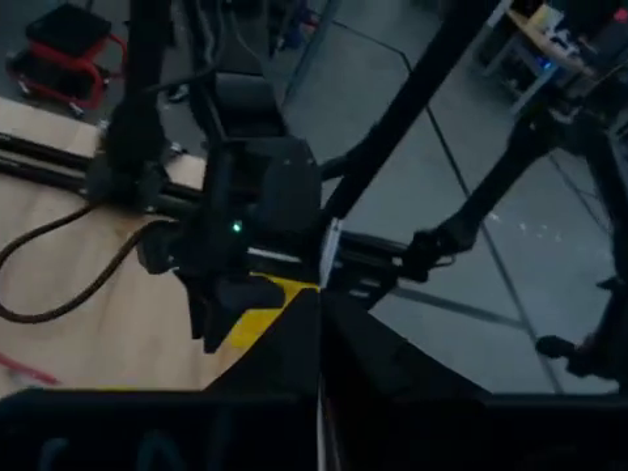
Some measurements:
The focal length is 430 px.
Can you see whether pixel x=572, y=198 or pixel x=488, y=287 is farther from the camera?

pixel x=572, y=198

Kindly provide the distance between pixel x=488, y=287 and pixel x=581, y=68. Use metres.

3.38

Tell me how far into the scene pixel x=406, y=147 sits, measured from the camera. Use metres.

3.33

Need to know if pixel x=278, y=220 is further from the camera than pixel x=581, y=68.

no

From the camera's point of view, is pixel x=487, y=58 more than 4 meters away?

yes

What's the range from the camera to pixel x=482, y=291 (metres)?

2.50

